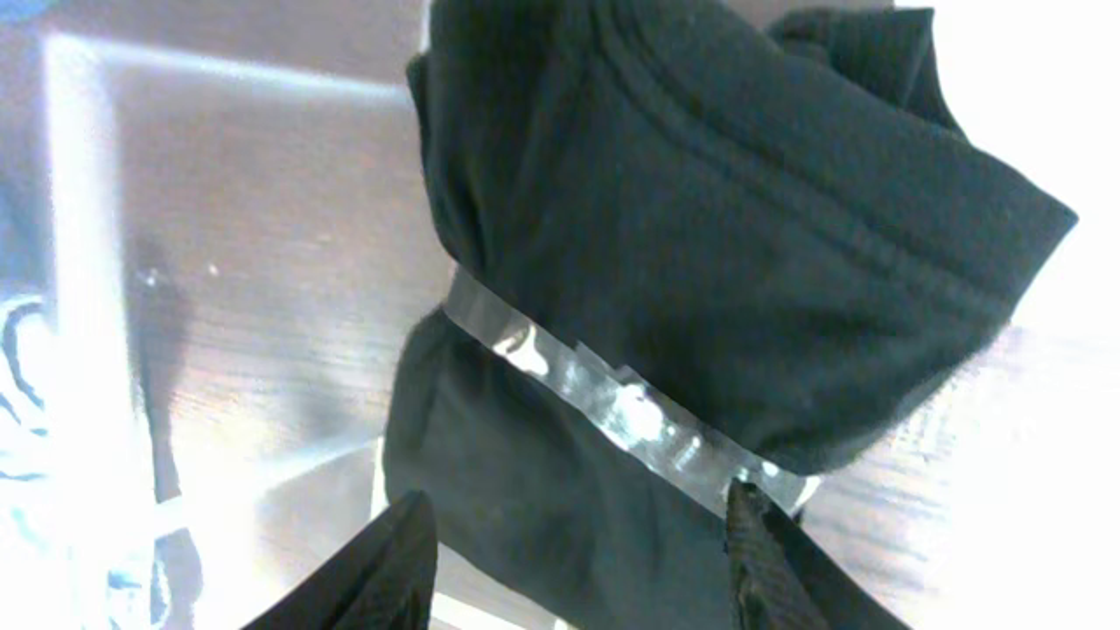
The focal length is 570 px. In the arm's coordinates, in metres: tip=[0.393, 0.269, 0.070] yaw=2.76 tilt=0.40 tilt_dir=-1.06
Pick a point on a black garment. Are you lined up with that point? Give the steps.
Black garment: at (702, 228)
Spot straight below the gripper: (598, 449)
Error right in the picture ≈ 0.020 m
Error up in the picture ≈ 0.048 m
Picture right, in the arm's axes = (cos(yaw), sin(yaw)) = (cos(2.76), sin(2.76)) = (-0.928, 0.372)
Picture up, in the arm's axes = (-sin(yaw), cos(yaw)) = (-0.372, -0.928)
Move = error right · picture right + error up · picture up = 0.020 · (-0.928, 0.372) + 0.048 · (-0.372, -0.928) = (-0.036, -0.037) m
New position = tip + move = (0.393, 0.269) + (-0.036, -0.037) = (0.357, 0.232) m
Length of the move = √((-0.036)² + (-0.037)²) = 0.052 m
Lined up (within 0.02 m)? 0.052 ≥ 0.02, so no
